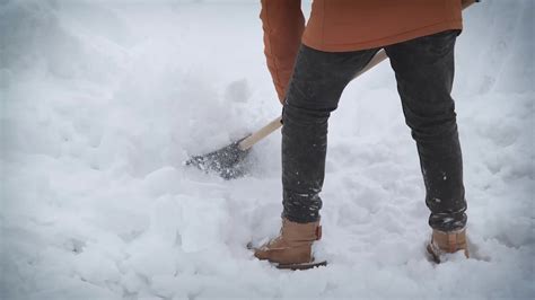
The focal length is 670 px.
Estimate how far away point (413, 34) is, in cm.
194.7
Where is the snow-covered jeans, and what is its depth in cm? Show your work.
Location: (418, 109)
Endpoints: (282, 130), (454, 118)
Size in the image = sqrt((454 - 282)**2 + (130 - 118)**2) = 172 px
Physical size ~ 53.9 cm
Depth = focal length * physical size / size in the image = 670 * 53.9 / 172 = 210.0 cm
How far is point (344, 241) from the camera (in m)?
2.414
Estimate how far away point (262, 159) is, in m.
3.024
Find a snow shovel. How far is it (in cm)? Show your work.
Location: (242, 147)
Endpoints: (201, 169), (386, 56)
Size in the image = sqrt((386 - 201)**2 + (169 - 56)**2) = 217 px
Physical size ~ 95.7 cm
Depth = focal length * physical size / size in the image = 670 * 95.7 / 217 = 295.5 cm
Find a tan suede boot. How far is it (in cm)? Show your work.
Location: (292, 246)
Endpoints: (259, 258), (321, 234)
Size in the image = sqrt((321 - 259)**2 + (258 - 234)**2) = 66 px
Physical size ~ 22.7 cm
Depth = focal length * physical size / size in the image = 670 * 22.7 / 66 = 230.4 cm
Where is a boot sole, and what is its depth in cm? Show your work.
Location: (292, 265)
Endpoints: (247, 248), (326, 265)
Size in the image = sqrt((326 - 247)**2 + (265 - 248)**2) = 81 px
Physical size ~ 28.4 cm
Depth = focal length * physical size / size in the image = 670 * 28.4 / 81 = 234.9 cm
